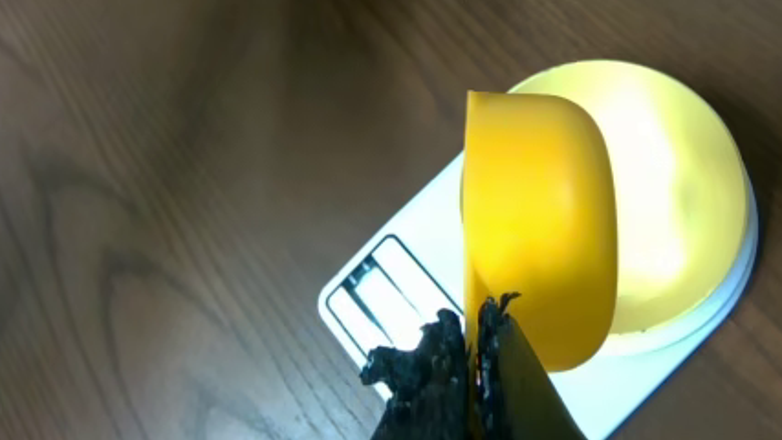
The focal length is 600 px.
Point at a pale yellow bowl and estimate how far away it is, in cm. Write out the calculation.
Pixel: (682, 195)
Edge pixels: (603, 61), (695, 307)
Span in pixels = √((695 - 603)² + (307 - 61)²) = 263 px
True span ≈ 11.0 cm
Distance = focal length × true span / span in pixels = 600 × 11.0 / 263 = 25.1 cm
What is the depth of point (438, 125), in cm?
36.6
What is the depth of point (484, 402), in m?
0.072
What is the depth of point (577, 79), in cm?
27.1
